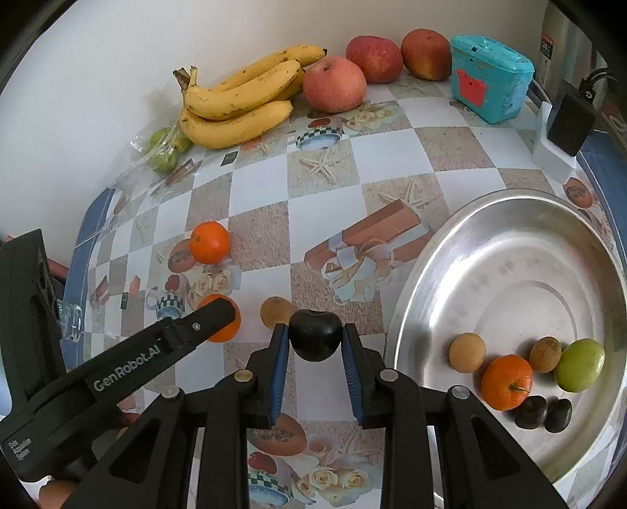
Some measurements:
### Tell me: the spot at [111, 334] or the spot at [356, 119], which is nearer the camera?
The spot at [356, 119].

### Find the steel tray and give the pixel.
[510, 243]

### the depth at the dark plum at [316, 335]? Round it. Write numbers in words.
Eleven centimetres.

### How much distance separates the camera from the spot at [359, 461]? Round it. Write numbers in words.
Thirteen centimetres.

